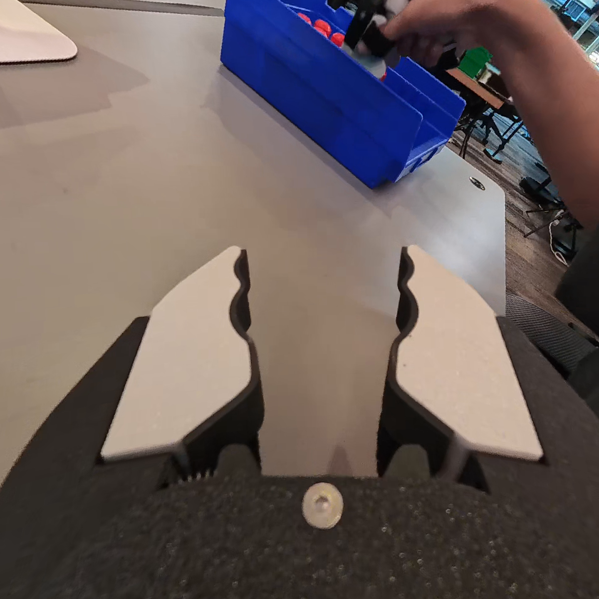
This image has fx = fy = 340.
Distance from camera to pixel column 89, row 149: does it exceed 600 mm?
no
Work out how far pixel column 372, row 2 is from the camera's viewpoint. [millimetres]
about 316 mm
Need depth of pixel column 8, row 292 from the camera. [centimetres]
about 18.1 cm
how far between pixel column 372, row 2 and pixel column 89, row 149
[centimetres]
about 30.9 cm
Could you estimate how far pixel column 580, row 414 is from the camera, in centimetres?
about 6.3 cm
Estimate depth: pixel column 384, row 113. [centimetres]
about 33.0 cm
